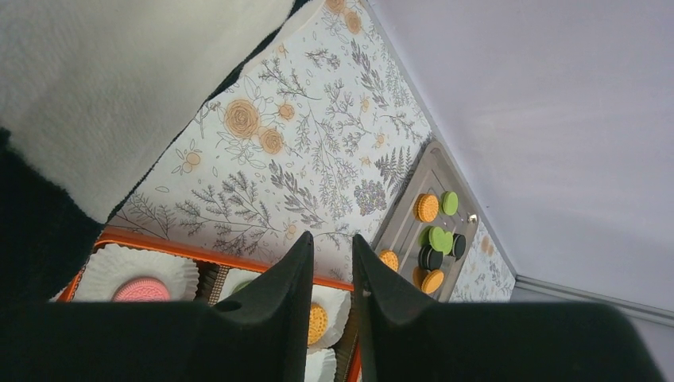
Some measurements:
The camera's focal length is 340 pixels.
If the two objects were actually the same size, which would look smaller in the image, the orange cookie at (319, 316) or the pink cookie at (144, 290)?
the orange cookie
Consider two statements: the pink cookie at (144, 290) is to the right of the orange cookie at (319, 316), and the pink cookie at (144, 290) is to the left of the orange cookie at (319, 316). Which statement holds, the first claim or the second claim?
the second claim
If I poke the left side of the pink cookie at (144, 290), as seen in the image, does it move closer to the orange cookie at (319, 316)?
yes
Would the orange cookie at (319, 316) lead if the pink cookie at (144, 290) and the orange cookie at (319, 316) got reeled in toward the camera together?
no
